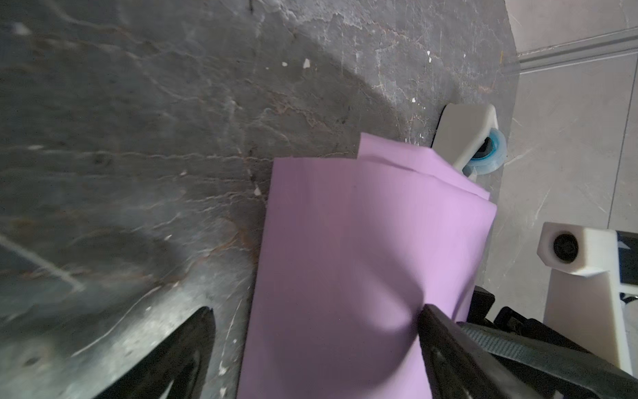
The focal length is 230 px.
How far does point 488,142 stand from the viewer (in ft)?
0.816

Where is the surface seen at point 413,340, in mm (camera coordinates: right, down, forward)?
(38, 53, 95)

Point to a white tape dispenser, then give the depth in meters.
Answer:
[466,138], 0.247 meters

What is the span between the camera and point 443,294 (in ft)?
0.357

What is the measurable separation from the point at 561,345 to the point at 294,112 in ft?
0.709

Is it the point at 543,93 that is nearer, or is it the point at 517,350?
the point at 517,350

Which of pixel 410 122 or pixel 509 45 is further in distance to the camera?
pixel 509 45

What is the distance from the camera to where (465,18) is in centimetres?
28.6

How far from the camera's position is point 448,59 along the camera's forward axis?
0.268 meters

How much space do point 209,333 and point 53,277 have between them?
5.6 centimetres

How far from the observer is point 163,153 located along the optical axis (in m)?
0.095

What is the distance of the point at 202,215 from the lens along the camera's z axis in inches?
4.31

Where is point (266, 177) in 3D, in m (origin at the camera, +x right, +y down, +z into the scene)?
(-0.030, -0.012, 0.129)

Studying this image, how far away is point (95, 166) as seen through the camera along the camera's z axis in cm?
8.2

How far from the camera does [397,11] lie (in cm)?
18.9

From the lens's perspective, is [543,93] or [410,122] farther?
[543,93]

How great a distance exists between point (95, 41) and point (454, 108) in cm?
31.0

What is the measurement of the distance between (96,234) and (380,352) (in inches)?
4.54

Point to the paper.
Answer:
(363, 244)
